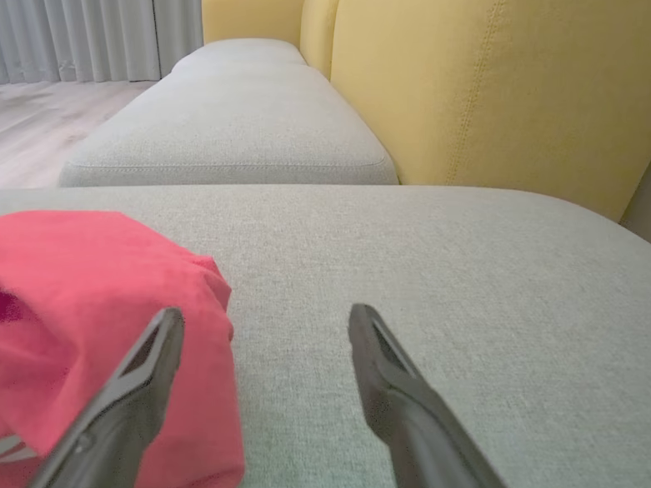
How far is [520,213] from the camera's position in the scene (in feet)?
1.420

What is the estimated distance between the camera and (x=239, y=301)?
249 millimetres

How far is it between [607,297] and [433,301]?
0.128m

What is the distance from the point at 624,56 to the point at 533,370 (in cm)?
50.6

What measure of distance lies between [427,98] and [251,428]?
1.973 ft

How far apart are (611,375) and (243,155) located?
21.27 inches

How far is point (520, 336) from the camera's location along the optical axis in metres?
0.256

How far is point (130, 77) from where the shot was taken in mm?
3432

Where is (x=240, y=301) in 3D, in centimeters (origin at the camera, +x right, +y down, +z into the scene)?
(-5.3, 3.5, 25.0)

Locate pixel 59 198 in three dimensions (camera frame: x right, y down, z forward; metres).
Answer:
(-0.260, -0.047, 0.374)

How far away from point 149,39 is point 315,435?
389.7 cm

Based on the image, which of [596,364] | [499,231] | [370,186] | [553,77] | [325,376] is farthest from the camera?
[553,77]

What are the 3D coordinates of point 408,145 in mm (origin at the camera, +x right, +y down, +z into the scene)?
(131, -160, 722)

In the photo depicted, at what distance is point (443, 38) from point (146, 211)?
1.618 feet

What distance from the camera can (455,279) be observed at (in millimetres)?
300

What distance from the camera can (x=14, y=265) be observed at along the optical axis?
12.6 cm

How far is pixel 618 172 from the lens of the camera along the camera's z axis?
64.5 cm

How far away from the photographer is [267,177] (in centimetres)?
64.6

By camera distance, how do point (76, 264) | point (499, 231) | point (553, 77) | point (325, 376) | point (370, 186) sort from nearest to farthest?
point (76, 264) < point (325, 376) < point (499, 231) < point (370, 186) < point (553, 77)

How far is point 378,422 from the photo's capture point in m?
0.084

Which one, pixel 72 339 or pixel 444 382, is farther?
pixel 444 382

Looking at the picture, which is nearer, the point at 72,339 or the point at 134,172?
the point at 72,339

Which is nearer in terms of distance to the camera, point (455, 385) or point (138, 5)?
point (455, 385)
